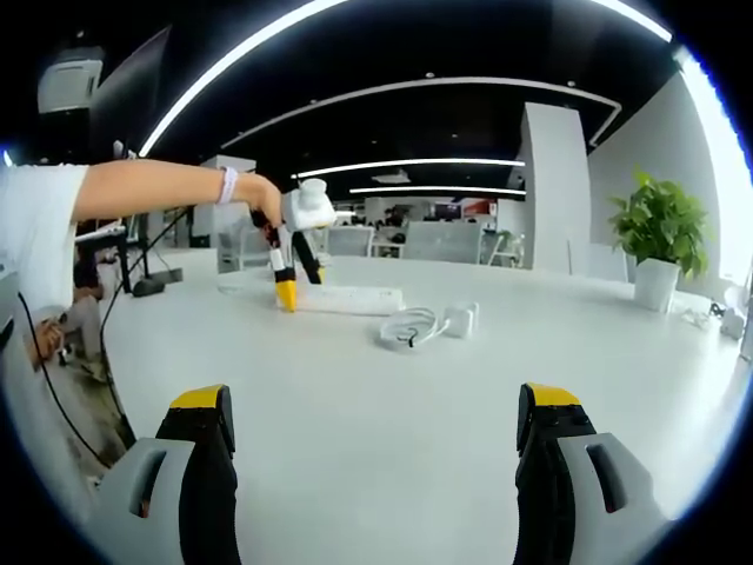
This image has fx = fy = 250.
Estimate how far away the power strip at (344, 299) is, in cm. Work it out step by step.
Real span: about 16.3 cm
Opposite edges: (297, 298), (402, 302)
Apparent span = sqrt((402 - 297)^2 + (302 - 298)^2) = 105 px
Depth = focal length * real span / apparent span = 250 * 16.3 / 105 = 38.8 cm
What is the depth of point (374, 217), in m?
5.113
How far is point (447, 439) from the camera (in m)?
0.128
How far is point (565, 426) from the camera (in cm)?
5.6
